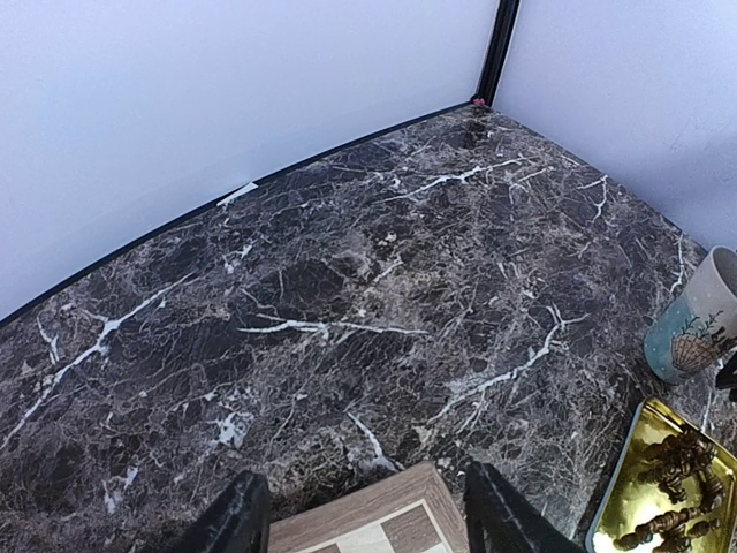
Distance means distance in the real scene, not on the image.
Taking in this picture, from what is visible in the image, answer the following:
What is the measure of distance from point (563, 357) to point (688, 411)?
0.572ft

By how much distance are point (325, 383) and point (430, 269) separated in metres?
0.17

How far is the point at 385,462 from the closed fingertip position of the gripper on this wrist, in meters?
0.20

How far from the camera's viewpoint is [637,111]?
553mm

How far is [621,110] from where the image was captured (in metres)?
0.58

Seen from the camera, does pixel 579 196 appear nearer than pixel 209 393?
No

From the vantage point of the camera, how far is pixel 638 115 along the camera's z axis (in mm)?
556

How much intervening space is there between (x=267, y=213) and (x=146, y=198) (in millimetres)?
147

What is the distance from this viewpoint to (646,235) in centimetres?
49.8

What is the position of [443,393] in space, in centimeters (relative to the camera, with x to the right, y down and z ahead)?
(7.2, 9.7, 31.9)

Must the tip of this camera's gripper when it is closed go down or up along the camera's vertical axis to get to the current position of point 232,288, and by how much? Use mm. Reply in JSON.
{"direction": "up", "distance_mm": 44}

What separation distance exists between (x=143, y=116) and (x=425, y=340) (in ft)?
1.19

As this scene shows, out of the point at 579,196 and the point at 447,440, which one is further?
the point at 579,196

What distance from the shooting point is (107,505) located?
225 mm

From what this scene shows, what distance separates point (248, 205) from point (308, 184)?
0.269ft

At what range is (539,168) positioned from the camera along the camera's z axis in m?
0.58

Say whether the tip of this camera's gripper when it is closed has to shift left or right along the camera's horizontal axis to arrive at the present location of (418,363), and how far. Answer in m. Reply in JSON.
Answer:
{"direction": "right", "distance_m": 0.050}

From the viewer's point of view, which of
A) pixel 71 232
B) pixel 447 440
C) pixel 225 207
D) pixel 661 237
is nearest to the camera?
pixel 447 440

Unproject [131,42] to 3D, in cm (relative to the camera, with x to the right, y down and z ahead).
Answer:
(-21.6, -22.4, 28.7)

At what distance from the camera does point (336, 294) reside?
379mm

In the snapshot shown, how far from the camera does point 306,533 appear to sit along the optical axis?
21.1 cm

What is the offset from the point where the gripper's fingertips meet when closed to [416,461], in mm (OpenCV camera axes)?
(42, 86, 186)

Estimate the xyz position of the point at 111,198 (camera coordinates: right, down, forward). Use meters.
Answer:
(-0.273, -0.087, 0.372)

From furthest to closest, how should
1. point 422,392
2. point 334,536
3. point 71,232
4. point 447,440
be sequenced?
1. point 71,232
2. point 422,392
3. point 447,440
4. point 334,536

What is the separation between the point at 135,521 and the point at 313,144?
1.661 ft

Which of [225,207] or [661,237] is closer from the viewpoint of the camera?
[225,207]

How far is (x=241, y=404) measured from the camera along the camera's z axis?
29.7 cm
